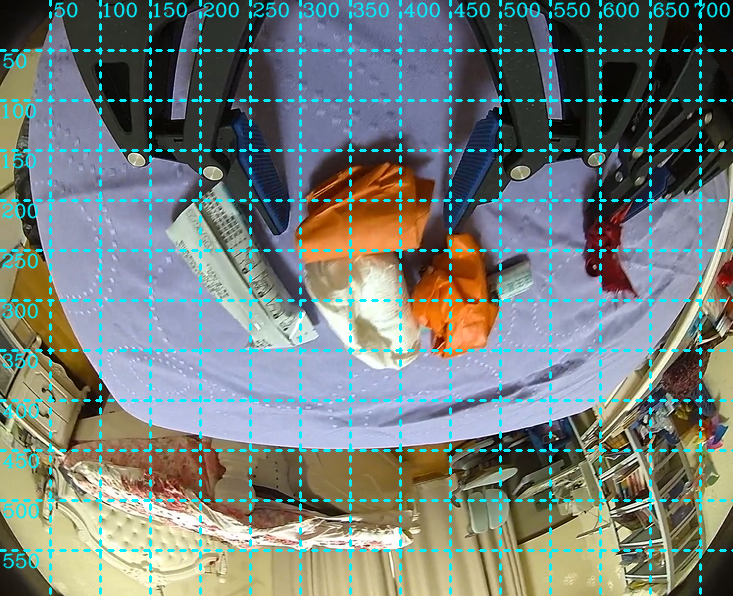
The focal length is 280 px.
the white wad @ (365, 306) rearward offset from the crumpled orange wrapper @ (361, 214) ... 2.2 cm.
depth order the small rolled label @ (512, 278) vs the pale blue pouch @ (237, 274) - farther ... The small rolled label.
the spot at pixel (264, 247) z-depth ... 12.8 cm.
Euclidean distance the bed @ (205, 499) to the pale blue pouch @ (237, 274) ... 59.8 cm.
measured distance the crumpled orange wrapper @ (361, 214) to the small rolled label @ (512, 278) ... 10.1 cm.
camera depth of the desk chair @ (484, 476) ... 164.6 cm.
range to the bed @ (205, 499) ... 41.5 cm.
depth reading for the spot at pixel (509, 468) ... 162.4 cm.
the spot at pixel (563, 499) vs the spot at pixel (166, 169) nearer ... The spot at pixel (166, 169).
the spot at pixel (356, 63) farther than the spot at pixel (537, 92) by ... 4.2 cm.
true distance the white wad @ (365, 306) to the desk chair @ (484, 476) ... 218.0 cm.
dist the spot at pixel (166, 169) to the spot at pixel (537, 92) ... 13.9 cm.
